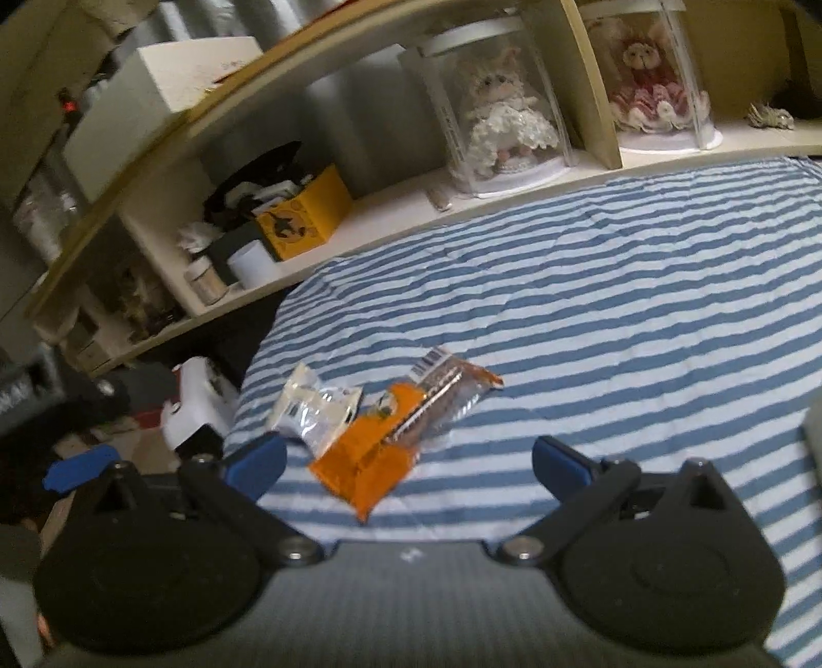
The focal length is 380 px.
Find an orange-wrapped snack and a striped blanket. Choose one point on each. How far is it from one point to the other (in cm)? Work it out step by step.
Orange-wrapped snack: pixel (375, 453), depth ~ 25.2 cm
Striped blanket: pixel (646, 318), depth ~ 26.5 cm
Gap in the image plane ~ 23.4 cm
Depth gap = 26.5 - 25.2 = 1.3 cm
Distance = sqrt(gap in the image plane**2 + depth gap**2) = sqrt(23.4**2 + 1.3**2) = 23.4 cm
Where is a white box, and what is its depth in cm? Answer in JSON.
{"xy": [161, 79], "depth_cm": 31.8}
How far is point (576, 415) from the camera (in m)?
0.243
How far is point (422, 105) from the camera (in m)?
0.611
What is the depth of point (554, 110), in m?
0.390
